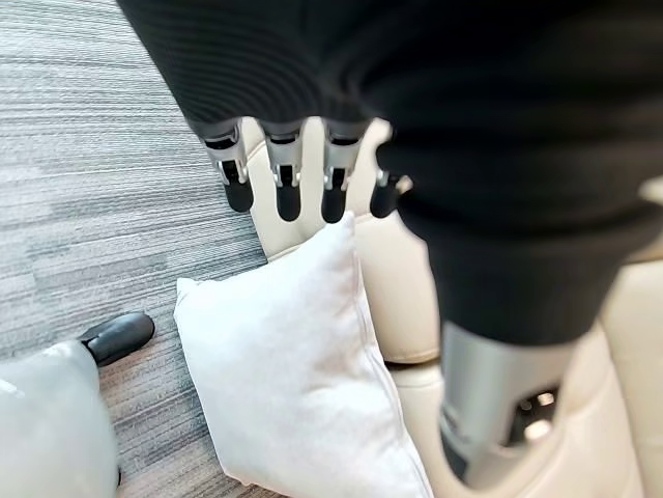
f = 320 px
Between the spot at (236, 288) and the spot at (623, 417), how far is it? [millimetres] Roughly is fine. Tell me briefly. That's roughly 739 millimeters.
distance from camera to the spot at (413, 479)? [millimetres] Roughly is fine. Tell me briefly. I'd estimate 351 millimeters.
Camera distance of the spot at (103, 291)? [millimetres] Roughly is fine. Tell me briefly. Looks like 546 millimeters.
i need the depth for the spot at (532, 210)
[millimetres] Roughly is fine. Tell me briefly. Somewhere near 51 millimeters.
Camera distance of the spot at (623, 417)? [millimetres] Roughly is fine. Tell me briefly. I'd say 606 millimeters.
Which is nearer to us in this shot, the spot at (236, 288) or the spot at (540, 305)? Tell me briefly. The spot at (540, 305) is closer to the camera.
